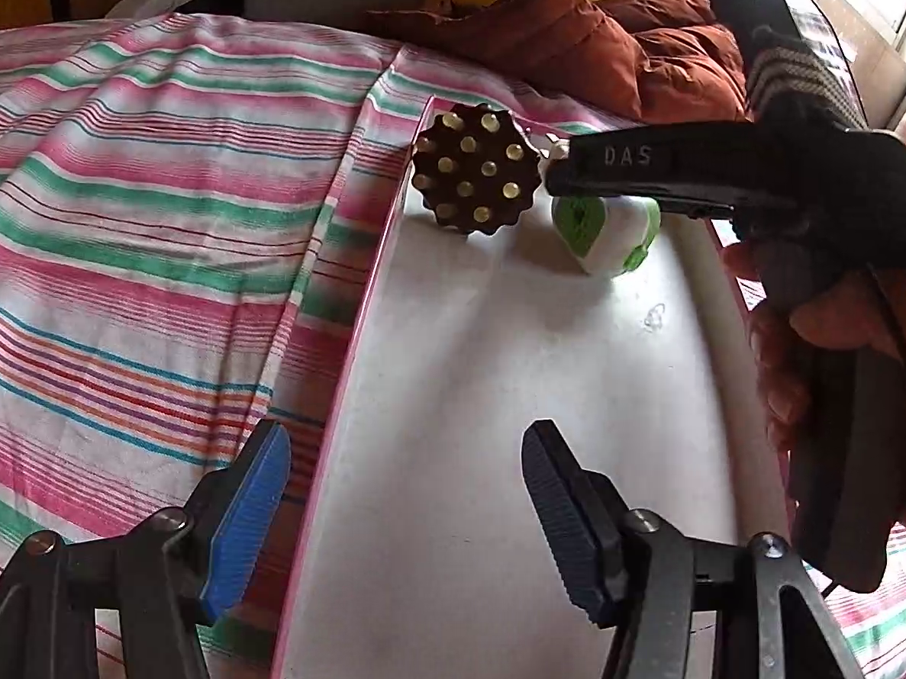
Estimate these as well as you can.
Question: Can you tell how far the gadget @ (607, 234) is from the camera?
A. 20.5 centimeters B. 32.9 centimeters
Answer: A

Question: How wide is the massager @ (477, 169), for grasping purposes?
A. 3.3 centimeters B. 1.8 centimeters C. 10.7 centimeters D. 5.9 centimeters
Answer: D

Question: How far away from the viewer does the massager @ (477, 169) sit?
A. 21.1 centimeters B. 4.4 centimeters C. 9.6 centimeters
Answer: A

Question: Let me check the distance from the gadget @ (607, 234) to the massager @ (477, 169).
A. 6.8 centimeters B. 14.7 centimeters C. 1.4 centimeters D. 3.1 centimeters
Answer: A

